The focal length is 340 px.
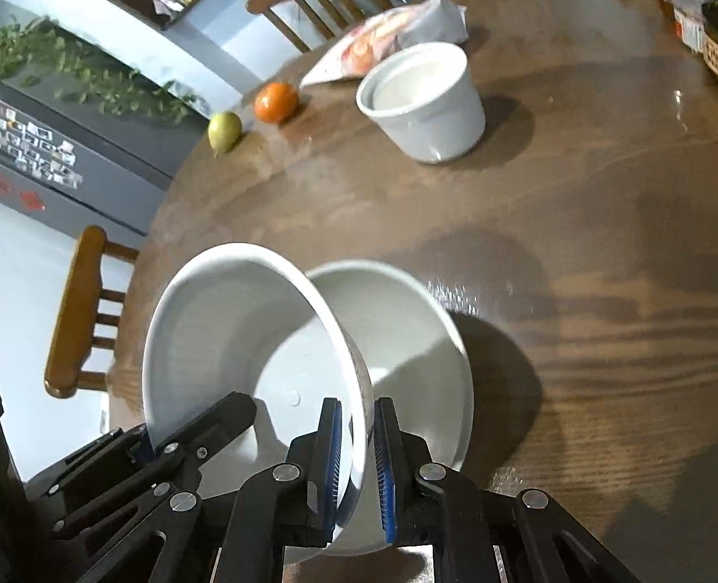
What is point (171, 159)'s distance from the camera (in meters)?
1.178

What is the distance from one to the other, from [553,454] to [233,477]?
0.156 metres

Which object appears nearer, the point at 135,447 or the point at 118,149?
the point at 135,447

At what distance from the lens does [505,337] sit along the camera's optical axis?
16.5cm

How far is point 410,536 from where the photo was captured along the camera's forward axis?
6.0cm

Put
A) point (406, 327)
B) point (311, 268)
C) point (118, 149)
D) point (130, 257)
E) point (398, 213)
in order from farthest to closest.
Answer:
point (118, 149) > point (130, 257) > point (311, 268) > point (398, 213) > point (406, 327)

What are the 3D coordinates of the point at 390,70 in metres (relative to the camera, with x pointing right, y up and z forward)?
(0.024, 0.171, 0.220)

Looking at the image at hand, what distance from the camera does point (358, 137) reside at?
0.300 metres

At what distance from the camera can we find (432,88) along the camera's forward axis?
0.220 meters

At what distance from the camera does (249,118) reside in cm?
50.1

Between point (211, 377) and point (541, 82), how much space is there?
0.312 meters

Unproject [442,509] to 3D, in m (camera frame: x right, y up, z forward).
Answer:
(0.019, -0.048, 0.062)

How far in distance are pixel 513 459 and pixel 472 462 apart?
0.85 inches

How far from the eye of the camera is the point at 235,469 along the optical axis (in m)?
0.139

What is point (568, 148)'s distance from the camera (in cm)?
17.8

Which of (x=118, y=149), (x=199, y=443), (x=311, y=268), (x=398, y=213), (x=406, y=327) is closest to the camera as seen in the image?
(x=199, y=443)

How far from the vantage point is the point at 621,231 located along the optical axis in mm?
144

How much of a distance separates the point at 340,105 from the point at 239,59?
128.5 cm

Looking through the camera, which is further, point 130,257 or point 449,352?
point 130,257

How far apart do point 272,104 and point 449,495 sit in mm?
440

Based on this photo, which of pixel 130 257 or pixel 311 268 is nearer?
pixel 311 268

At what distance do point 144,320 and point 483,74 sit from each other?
55.0cm

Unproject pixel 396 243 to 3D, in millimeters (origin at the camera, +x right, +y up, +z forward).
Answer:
(25, 32, 227)
